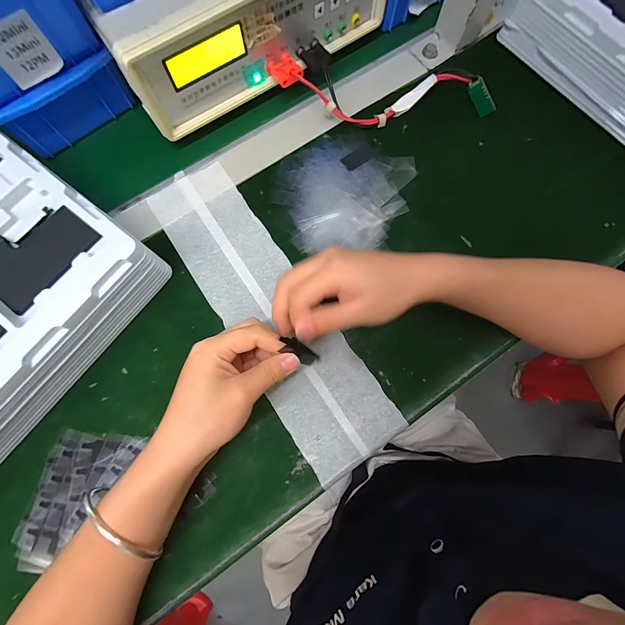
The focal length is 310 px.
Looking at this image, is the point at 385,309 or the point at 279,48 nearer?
the point at 385,309

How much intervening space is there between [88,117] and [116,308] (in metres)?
0.227

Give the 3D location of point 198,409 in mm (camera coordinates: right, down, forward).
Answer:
(-73, 62, 196)

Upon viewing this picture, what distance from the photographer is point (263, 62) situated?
1.055 feet

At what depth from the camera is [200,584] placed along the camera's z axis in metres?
0.250

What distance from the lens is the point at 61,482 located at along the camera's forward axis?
26.7 centimetres

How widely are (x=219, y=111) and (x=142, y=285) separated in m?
0.207

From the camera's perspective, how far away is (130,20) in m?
0.256

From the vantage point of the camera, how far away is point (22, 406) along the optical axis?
0.839 feet

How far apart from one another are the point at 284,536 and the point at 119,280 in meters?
0.370

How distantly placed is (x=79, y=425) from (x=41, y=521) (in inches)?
3.05

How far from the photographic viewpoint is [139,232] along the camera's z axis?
0.317 m

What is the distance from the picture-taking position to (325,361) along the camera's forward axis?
0.959 feet

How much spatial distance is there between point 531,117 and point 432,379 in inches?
11.92

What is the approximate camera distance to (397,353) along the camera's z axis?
0.963 feet

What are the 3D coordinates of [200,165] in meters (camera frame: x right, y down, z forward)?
(-0.123, -0.161, 0.339)

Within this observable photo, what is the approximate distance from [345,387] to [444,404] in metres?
0.261

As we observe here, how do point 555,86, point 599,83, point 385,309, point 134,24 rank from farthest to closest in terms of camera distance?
1. point 555,86
2. point 599,83
3. point 134,24
4. point 385,309

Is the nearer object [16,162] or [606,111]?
[16,162]

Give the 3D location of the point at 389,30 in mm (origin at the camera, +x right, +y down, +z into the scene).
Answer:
(92, -337, 370)

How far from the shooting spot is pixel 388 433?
10.86 inches

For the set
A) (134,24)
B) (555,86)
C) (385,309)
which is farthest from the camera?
(555,86)

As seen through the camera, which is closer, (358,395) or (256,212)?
(358,395)
